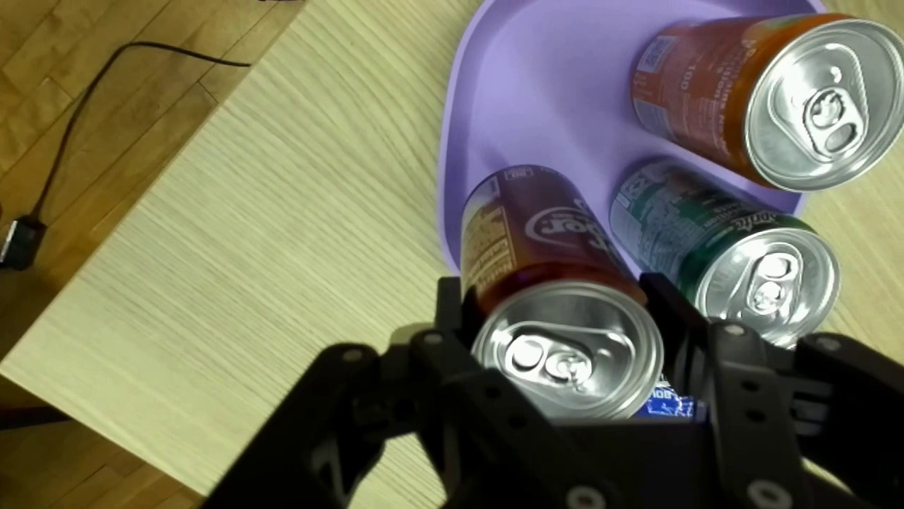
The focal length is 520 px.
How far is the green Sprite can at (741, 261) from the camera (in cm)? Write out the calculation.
True span ~ 10.5 cm
Edge pixels: (612, 203), (833, 303)
Span in the image = sqrt((833 - 612)**2 + (303 - 203)**2) = 243 px
Distance = focal length * true span / span in the image = 520 * 10.5 / 243 = 22.5 cm
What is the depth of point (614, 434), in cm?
9.2
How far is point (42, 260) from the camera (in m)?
1.073
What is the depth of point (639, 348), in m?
0.141
